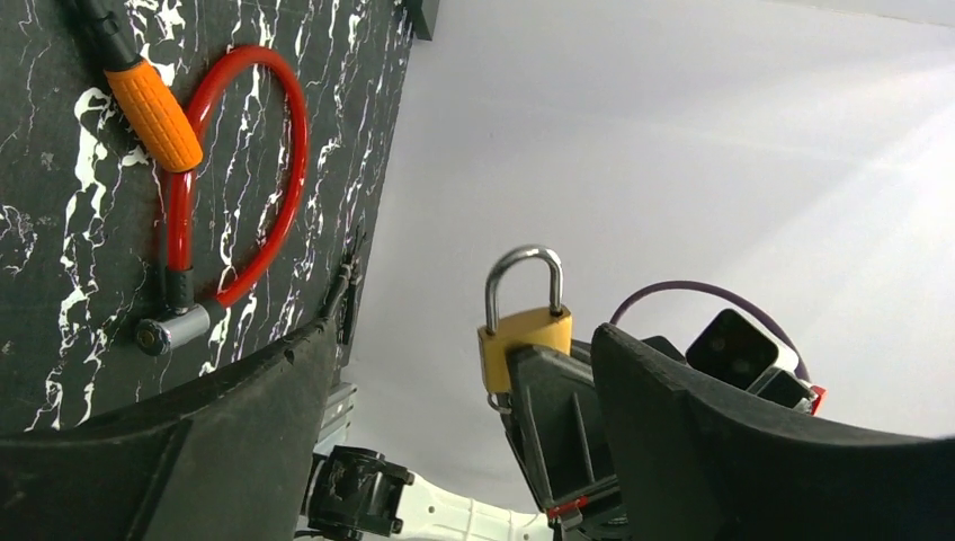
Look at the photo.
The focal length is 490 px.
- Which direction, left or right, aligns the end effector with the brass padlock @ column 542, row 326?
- Right
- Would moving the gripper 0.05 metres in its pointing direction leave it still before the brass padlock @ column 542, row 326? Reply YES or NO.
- NO
